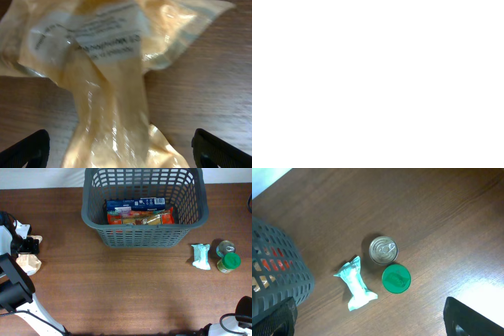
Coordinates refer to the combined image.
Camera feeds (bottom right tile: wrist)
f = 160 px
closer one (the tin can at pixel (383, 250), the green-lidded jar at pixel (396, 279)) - the green-lidded jar
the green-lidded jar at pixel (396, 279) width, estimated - 6.6 cm
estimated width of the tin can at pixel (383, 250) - 7.5 cm
